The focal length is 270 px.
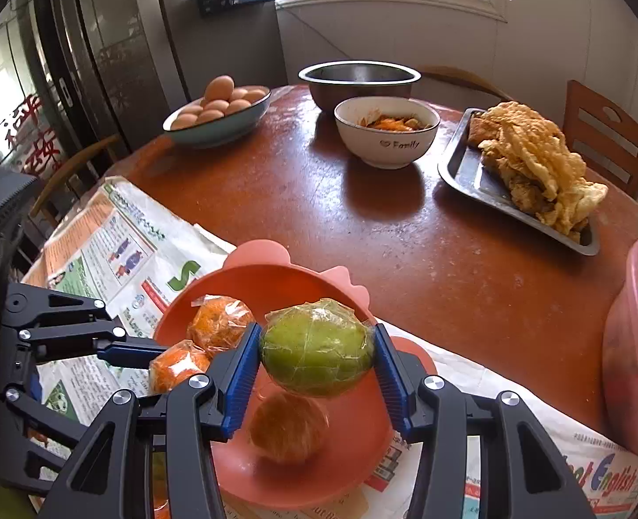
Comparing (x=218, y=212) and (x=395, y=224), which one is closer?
(x=395, y=224)

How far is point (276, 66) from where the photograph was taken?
926 millimetres

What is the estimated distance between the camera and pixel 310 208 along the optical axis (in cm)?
24.8

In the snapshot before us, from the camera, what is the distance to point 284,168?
0.974ft

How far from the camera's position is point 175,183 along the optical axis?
31.0 cm

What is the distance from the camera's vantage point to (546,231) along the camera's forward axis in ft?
0.594

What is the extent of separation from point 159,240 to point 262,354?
0.654ft

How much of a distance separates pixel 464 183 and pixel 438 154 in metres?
0.061

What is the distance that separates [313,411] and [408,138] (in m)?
0.228

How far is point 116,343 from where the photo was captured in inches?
4.48

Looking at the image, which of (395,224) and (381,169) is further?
(381,169)

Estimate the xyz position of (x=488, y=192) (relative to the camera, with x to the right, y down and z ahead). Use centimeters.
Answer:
(18.1, -7.2, 24.3)

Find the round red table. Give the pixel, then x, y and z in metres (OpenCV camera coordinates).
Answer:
[407, 237], at (0.074, -0.018, 0.215)

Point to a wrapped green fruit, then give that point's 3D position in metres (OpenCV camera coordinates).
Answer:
(317, 352), at (-0.001, 0.034, 0.096)

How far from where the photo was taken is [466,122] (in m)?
0.319

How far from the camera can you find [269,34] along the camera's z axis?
79.6cm

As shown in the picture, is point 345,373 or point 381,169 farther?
point 381,169

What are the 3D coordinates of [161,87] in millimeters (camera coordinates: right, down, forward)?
(-450, -498, 563)

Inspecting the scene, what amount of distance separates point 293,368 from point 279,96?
0.554 m

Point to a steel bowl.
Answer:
[359,83]
